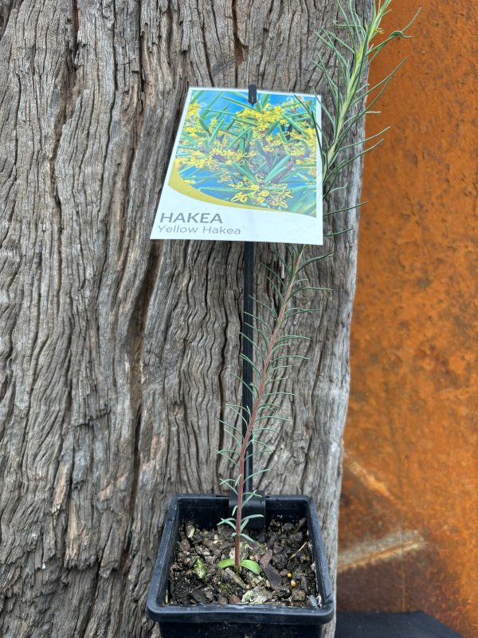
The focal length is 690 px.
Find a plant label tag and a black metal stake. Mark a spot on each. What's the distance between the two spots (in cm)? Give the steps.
Plant label tag: at (244, 169), depth ≈ 30.1 cm
Black metal stake: at (245, 378), depth ≈ 30.9 cm
Offset in the image plane ≈ 9.1 cm
Depth offset = 30.9 − 30.1 = 0.8 cm
Straight-line distance = √(offset in the image plane² + depth offset²) = √(9.1² + 0.8²) = 9.1 cm
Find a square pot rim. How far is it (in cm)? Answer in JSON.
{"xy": [240, 608], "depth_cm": 25.2}
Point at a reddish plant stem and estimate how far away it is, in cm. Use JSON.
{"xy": [258, 403], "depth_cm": 28.1}
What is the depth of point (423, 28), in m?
0.413
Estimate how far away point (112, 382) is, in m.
0.327
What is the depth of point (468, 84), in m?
0.411
